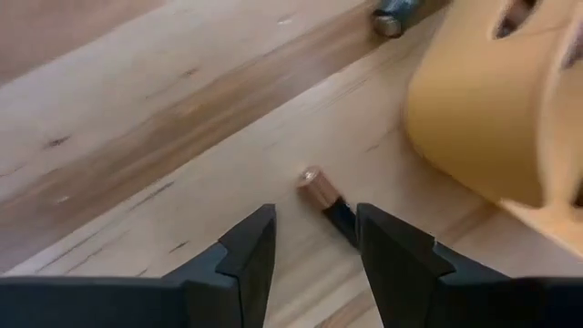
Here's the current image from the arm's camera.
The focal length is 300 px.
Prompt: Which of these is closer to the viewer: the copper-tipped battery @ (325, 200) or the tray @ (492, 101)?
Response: tray

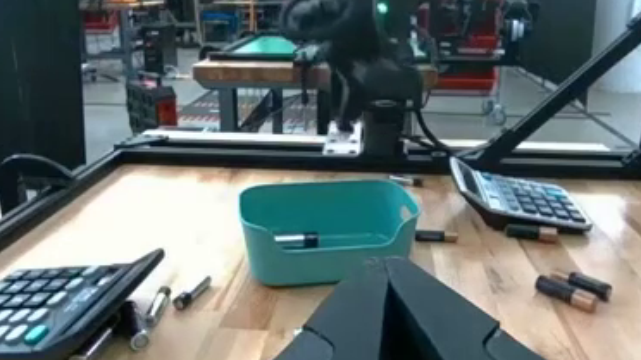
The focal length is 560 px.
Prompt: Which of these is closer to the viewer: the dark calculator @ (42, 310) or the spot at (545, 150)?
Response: dark calculator @ (42, 310)

